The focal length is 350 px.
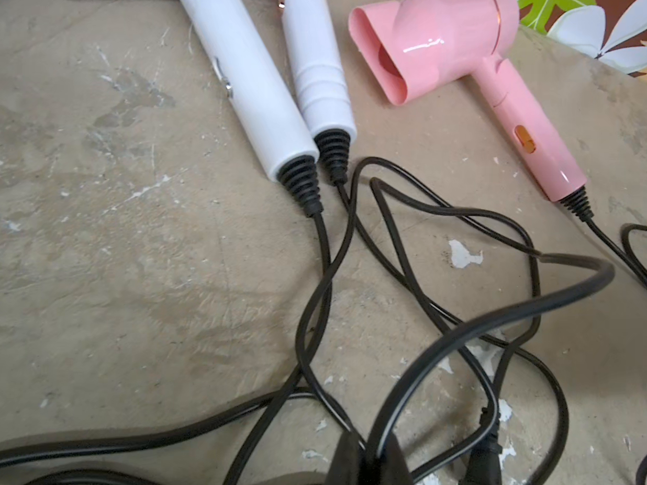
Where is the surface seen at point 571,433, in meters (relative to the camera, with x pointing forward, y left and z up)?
(0.207, -0.164, -0.118)

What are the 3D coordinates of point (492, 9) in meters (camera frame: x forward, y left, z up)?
(0.276, -0.139, 0.177)

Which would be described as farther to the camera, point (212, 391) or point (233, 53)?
point (233, 53)

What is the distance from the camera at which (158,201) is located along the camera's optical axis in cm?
19.7

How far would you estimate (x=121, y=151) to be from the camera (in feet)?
0.67

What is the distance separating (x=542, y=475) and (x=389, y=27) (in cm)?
28.8

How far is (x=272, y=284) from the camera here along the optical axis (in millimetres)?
194

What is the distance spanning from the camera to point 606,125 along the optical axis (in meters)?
0.40

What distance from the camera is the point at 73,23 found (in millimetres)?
228

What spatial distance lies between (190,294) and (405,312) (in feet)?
0.39

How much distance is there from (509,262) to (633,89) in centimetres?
46.5

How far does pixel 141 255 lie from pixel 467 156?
24.7 cm

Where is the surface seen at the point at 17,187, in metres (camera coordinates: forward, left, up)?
(0.181, 0.137, 0.023)

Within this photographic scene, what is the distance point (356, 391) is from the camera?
182mm

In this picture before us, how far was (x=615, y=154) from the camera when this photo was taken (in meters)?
0.38

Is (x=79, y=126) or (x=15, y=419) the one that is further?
(x=79, y=126)

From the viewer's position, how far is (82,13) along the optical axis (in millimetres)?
233

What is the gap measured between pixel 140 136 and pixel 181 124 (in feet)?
0.07

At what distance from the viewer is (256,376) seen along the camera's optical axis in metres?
0.17

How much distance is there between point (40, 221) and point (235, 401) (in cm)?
11.6

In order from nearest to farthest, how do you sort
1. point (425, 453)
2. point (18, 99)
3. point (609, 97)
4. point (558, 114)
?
point (425, 453) → point (18, 99) → point (558, 114) → point (609, 97)

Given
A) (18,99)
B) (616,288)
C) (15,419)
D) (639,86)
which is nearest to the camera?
(15,419)

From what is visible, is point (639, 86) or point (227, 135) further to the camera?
point (639, 86)
